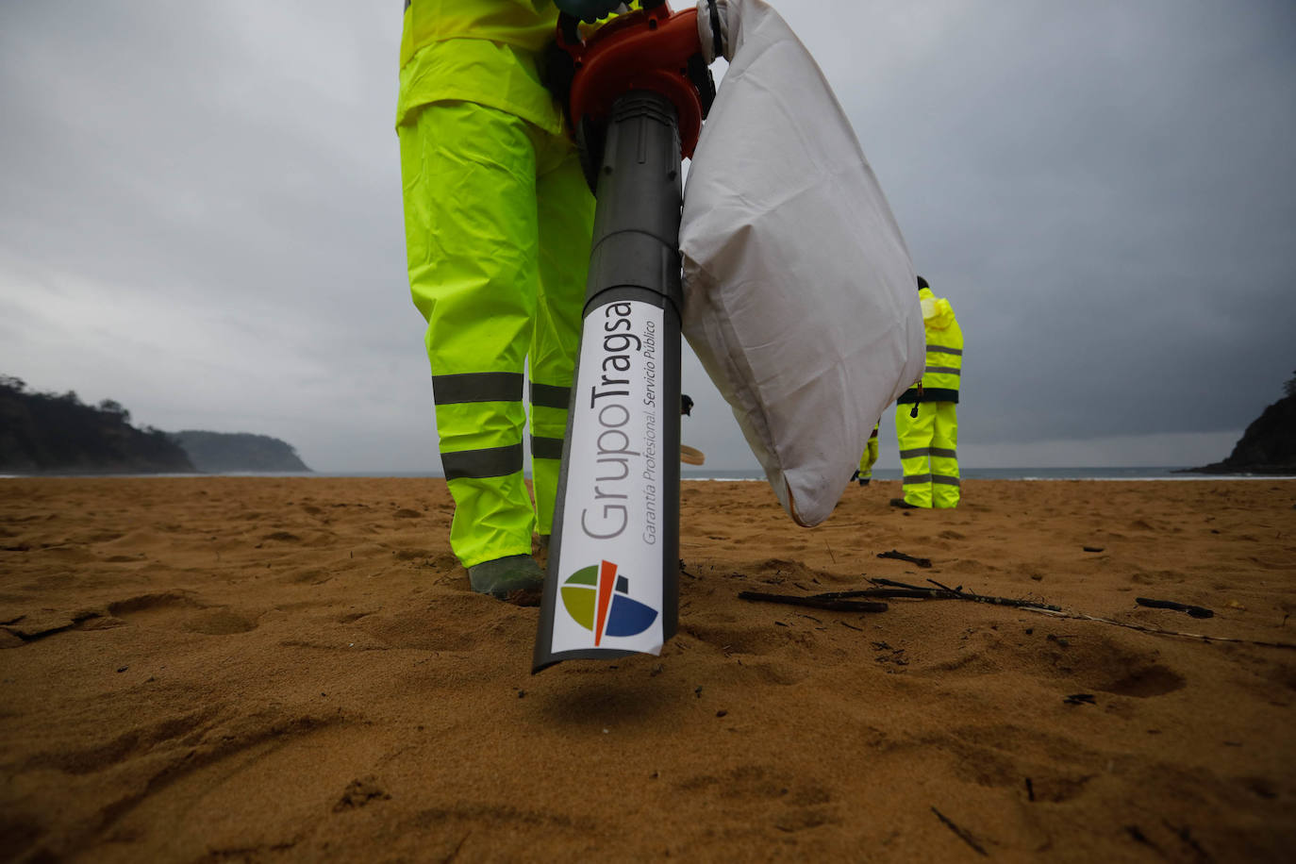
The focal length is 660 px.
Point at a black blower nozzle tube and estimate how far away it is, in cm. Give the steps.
Pixel: (623, 409)
Opposite edges: (603, 655), (645, 91)
Size in pixels = √((645 − 603)² + (655 − 91)²) = 566 px
Actual size ≈ 85.1 cm
Depth = focal length × actual size / size in pixels = 660 × 85.1 / 566 = 99.2 cm
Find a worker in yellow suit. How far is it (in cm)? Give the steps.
Pixel: (932, 413)
Opposite edges: (924, 278), (927, 506)
Size in pixels = √((927 − 924)² + (506 − 278)²) = 228 px
Actual size ≈ 138.8 cm
Depth = focal length × actual size / size in pixels = 660 × 138.8 / 228 = 401.8 cm
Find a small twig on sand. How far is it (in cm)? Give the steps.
Pixel: (962, 595)
Opposite edges: (869, 580), (1060, 609)
Size in pixels = √((1060 − 869)² + (609 − 580)²) = 193 px
Actual size ≈ 41.9 cm
Depth = focal length × actual size / size in pixels = 660 × 41.9 / 193 = 143.3 cm
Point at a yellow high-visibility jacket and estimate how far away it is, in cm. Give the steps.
Pixel: (938, 353)
Opposite edges: (936, 401), (941, 297)
Size in pixels = √((941 − 936)² + (401 − 297)²) = 104 px
Actual size ≈ 63.1 cm
Depth = focal length × actual size / size in pixels = 660 × 63.1 / 104 = 400.4 cm
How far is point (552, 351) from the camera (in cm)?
192.3
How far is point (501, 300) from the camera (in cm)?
146.2
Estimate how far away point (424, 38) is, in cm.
150.1
